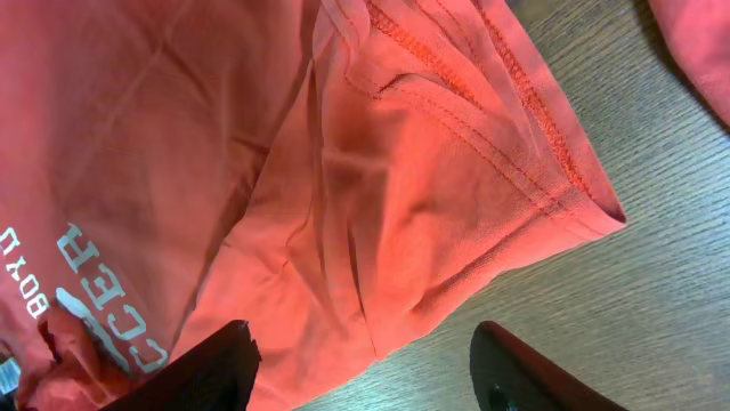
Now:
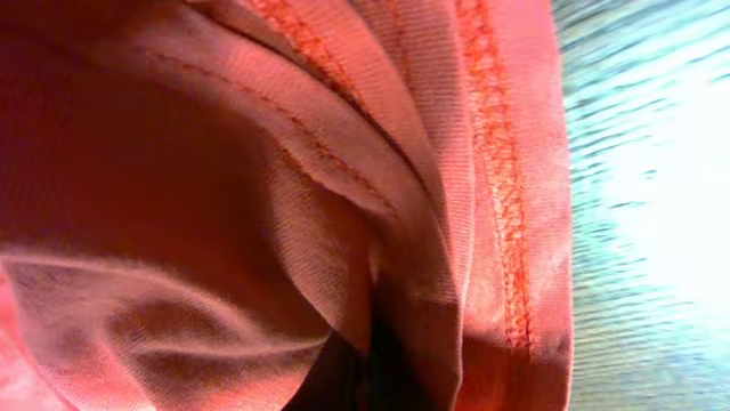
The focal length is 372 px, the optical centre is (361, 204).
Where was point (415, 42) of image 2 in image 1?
[490, 72]
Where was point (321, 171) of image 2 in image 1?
[458, 130]
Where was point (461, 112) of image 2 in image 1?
[513, 94]
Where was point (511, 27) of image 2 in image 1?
[525, 60]
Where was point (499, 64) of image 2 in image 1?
[524, 74]
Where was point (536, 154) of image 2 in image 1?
[550, 106]
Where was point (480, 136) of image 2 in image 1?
[524, 103]
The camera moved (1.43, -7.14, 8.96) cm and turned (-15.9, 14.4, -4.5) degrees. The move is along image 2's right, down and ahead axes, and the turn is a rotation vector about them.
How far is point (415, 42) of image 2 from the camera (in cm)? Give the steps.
In image 1: (490, 72)
Lens distortion: small
With the camera's turn undone = (490, 72) rotated by (15.9, -14.4, 4.5) degrees = (417, -39)
Parallax in y = -39 - 42 = -81 px
Pixels from centre = -39 - 204 = -243 px
Depth = (focal length * move down - pixels from centre * move ahead) / parallax = (372 * (-7.14) - (-243) * 8.96) / (-81) = (-2656.08 - (-2177.28)) / (-81) = -478.8 / (-81) = 5.9 cm
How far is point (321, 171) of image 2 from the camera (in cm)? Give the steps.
In image 1: (458, 130)
Lens distortion: small
With the camera's turn undone = (458, 130) rotated by (15.9, -14.4, 4.5) degrees = (377, 23)
Parallax in y = 23 - 171 = -148 px
Pixels from centre = 23 - 204 = -181 px
Depth = (focal length * move down - pixels from centre * move ahead) / parallax = (372 * (-7.14) - (-181) * 8.96) / (-148) = (-2656.08 - (-1621.76)) / (-148) = -1034.32 / (-148) = 7.0 cm
